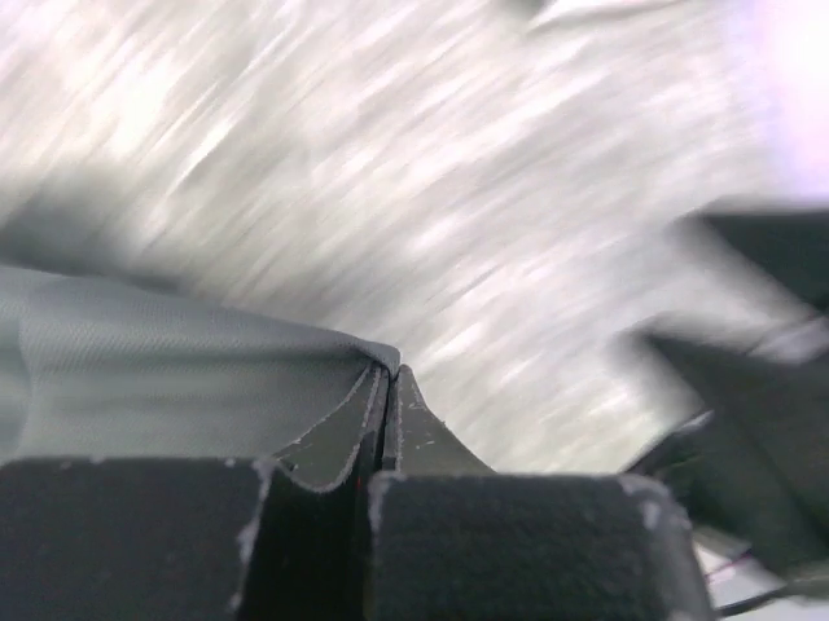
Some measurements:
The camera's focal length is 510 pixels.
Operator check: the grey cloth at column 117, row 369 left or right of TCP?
Left

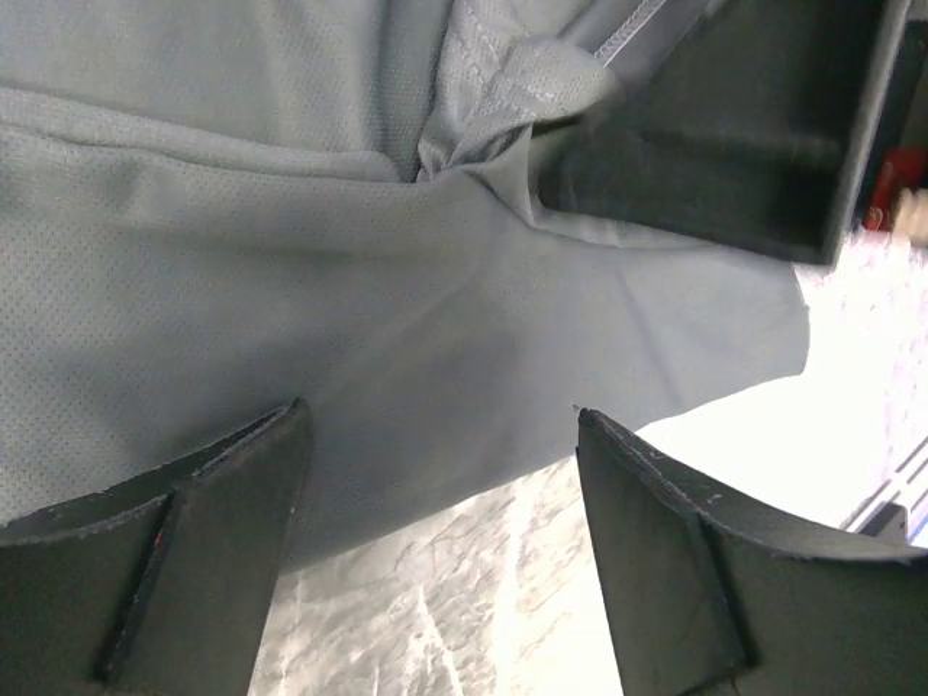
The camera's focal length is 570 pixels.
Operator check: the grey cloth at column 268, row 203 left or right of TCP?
Left

